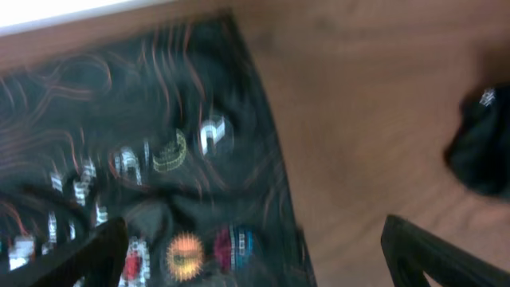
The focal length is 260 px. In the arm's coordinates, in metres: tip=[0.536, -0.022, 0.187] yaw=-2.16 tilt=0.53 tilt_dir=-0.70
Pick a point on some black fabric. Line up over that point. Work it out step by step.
Black fabric: pixel (103, 110)
Spot straight below the gripper: (242, 190)
Error right in the picture ≈ -0.153 m
Error up in the picture ≈ 0.087 m
Picture right, in the arm's axes = (cos(yaw), sin(yaw)) = (cos(-2.16), sin(-2.16)) = (-0.556, -0.831)
Picture up, in the arm's axes = (-sin(yaw), cos(yaw)) = (0.831, -0.556)
Move = error right × picture right + error up × picture up = -0.153 × (-0.556, -0.831) + 0.087 × (0.831, -0.556) = (0.157, 0.079) m
New position = tip + move = (0.536, -0.022) + (0.157, 0.079) = (0.693, 0.057) m
Length of the move = √(0.157² + 0.079²) = 0.176 m
Lined up already (within 0.02 m)? 0.176 ≥ 0.02, so no
